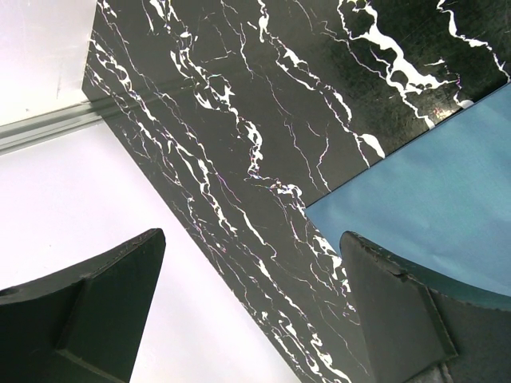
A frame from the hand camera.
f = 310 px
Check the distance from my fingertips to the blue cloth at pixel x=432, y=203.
0.172 m

